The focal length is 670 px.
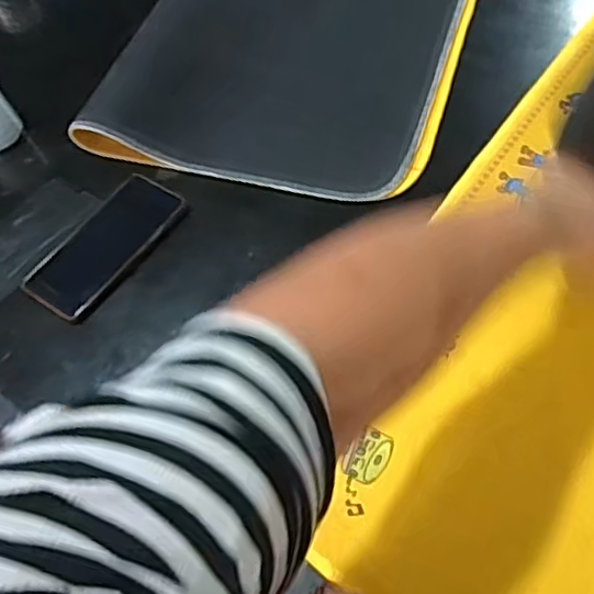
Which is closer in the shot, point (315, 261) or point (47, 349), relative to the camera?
point (315, 261)

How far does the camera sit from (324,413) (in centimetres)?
30.9

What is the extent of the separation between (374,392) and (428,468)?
0.212 metres

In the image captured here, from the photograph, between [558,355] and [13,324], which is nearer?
[558,355]

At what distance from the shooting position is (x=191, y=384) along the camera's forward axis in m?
0.284

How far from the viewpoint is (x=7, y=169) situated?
846 mm

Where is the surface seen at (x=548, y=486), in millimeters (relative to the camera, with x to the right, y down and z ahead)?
(194, 146, 508)

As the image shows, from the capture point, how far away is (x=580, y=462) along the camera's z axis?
20.13 inches

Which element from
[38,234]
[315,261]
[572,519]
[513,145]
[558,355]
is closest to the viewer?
[315,261]

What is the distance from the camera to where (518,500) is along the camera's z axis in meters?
0.509

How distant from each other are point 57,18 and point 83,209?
0.442 metres

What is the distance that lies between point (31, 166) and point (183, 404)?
25.80 inches

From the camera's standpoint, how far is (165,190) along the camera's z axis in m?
0.745

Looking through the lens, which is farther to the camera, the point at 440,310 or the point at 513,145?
the point at 513,145

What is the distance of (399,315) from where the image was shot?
0.342 meters

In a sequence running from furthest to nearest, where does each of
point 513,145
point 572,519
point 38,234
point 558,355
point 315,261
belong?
1. point 38,234
2. point 513,145
3. point 558,355
4. point 572,519
5. point 315,261

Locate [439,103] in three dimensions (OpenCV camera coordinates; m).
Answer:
(0.167, -0.225, 0.756)

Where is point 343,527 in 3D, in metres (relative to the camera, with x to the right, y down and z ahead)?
(0.037, 0.169, 0.515)

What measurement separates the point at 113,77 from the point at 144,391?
1.958 feet

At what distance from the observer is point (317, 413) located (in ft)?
1.006

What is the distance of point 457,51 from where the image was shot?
2.597 ft

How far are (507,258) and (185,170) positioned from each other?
472 mm

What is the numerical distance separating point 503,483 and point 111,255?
17.38 inches
